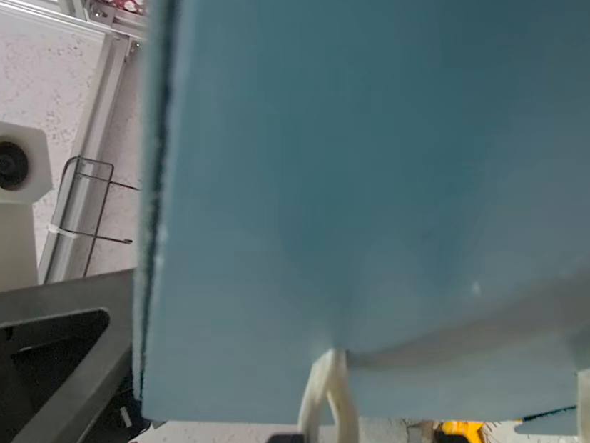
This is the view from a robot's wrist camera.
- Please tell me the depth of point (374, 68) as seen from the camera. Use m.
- Depth: 0.04 m.
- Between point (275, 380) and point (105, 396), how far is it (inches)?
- Somewhere around 3 in.
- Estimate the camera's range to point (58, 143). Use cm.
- It's about 69 cm away.
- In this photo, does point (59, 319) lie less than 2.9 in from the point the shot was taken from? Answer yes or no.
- no
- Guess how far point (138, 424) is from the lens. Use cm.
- Depth: 20 cm.
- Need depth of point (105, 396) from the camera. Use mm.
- Approximately 169 mm.
